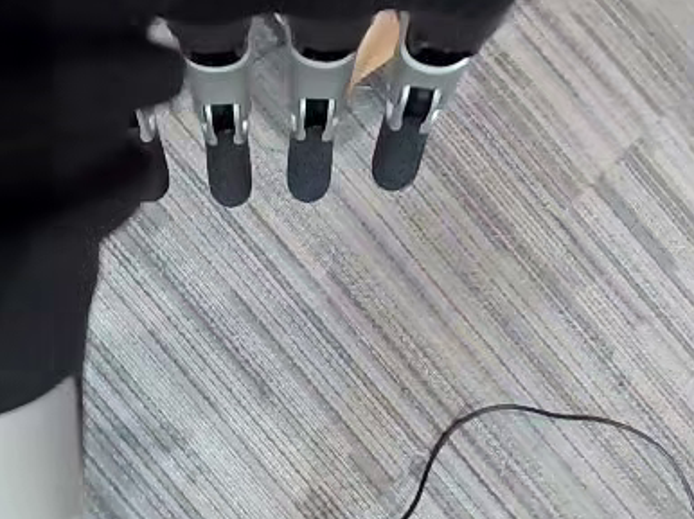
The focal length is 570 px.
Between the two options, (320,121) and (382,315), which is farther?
(382,315)

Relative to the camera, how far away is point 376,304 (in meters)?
0.72

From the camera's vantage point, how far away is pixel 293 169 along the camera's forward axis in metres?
0.19

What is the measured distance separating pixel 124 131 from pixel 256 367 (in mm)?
620

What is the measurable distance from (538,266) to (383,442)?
1.011 feet

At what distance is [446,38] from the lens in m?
0.13

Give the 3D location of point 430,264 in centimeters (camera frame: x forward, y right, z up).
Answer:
(75.1, 10.4, -0.8)

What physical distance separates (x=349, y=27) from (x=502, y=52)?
0.76m

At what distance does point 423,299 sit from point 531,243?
0.17 m

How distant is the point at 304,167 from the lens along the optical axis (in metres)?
0.18

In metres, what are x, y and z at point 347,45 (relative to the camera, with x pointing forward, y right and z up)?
(0.143, 0.000, 0.051)

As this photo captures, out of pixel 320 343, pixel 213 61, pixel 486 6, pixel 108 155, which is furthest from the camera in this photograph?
pixel 320 343

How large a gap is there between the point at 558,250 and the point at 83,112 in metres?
0.80

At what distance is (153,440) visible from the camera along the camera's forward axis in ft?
2.02

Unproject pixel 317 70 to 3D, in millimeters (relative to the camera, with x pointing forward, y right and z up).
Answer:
(154, -8, 49)

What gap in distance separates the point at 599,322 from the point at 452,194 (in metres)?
0.26

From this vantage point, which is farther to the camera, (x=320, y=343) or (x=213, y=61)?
(x=320, y=343)

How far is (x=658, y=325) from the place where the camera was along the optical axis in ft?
2.71

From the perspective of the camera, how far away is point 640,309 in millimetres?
823

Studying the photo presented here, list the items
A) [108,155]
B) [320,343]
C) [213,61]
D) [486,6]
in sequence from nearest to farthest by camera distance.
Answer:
[108,155], [486,6], [213,61], [320,343]

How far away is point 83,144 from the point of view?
6.4cm

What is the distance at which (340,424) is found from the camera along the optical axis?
0.68 m
